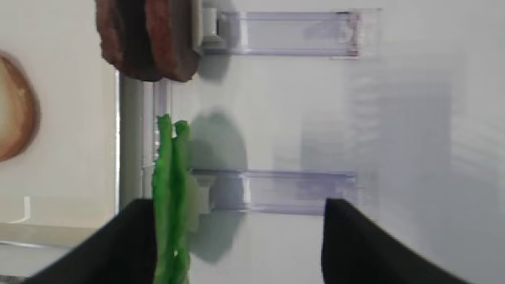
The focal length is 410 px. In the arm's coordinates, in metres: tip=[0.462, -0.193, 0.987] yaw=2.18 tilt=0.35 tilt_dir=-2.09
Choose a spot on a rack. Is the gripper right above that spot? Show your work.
Rack: pixel (275, 190)
Where the gripper would land: (276, 156)
Error right in the picture ≈ 0.000 m
Error up in the picture ≈ -0.028 m
Picture right, in the arm's axes = (cos(yaw), sin(yaw)) = (cos(2.18), sin(2.18)) = (-0.572, 0.820)
Picture up, in the arm's axes = (-sin(yaw), cos(yaw)) = (-0.820, -0.572)
Move = error right × picture right + error up × picture up = 0.000 × (-0.572, 0.820) + (-0.028) × (-0.820, -0.572) = (0.023, 0.016) m
Goal = tip + move = (0.462, -0.193) + (0.023, 0.016) = (0.485, -0.177) m
Length of the move = √(0.023² + 0.016²) = 0.028 m
Lined up (within 0.02 m)? 0.028 ≥ 0.02, so no
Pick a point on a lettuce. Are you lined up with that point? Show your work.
Lettuce: pixel (170, 204)
Where the gripper would land: (276, 156)
Error right in the picture ≈ -0.056 m
Error up in the picture ≈ -0.019 m
Picture right, in the arm's axes = (cos(yaw), sin(yaw)) = (cos(2.18), sin(2.18)) = (-0.572, 0.820)
Picture up, in the arm's axes = (-sin(yaw), cos(yaw)) = (-0.820, -0.572)
Move = error right × picture right + error up × picture up = -0.056 × (-0.572, 0.820) + (-0.019) × (-0.820, -0.572) = (0.048, -0.035) m
Goal = tip + move = (0.462, -0.193) + (0.048, -0.035) = (0.510, -0.228) m
Length of the move = √(0.048² + (-0.035)²) = 0.059 m
Lined up (within 0.02 m)? 0.059 ≥ 0.02, so no
